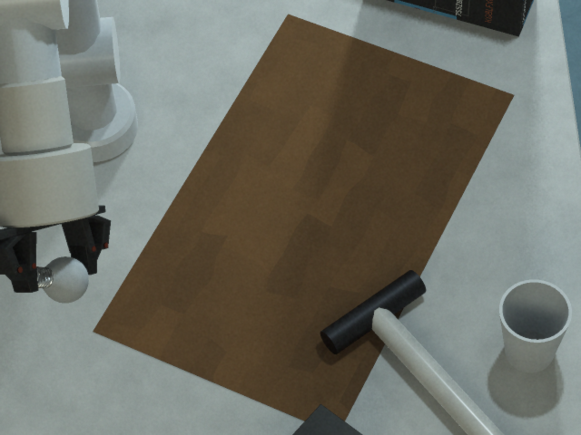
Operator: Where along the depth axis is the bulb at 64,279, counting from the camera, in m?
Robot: 1.45
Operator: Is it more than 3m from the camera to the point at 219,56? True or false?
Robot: false
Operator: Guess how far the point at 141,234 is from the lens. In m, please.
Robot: 1.85
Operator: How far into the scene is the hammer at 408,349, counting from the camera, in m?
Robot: 1.74
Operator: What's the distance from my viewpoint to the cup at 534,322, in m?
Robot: 1.76
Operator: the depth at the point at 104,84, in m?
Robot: 1.83
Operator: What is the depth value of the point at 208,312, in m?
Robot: 1.80
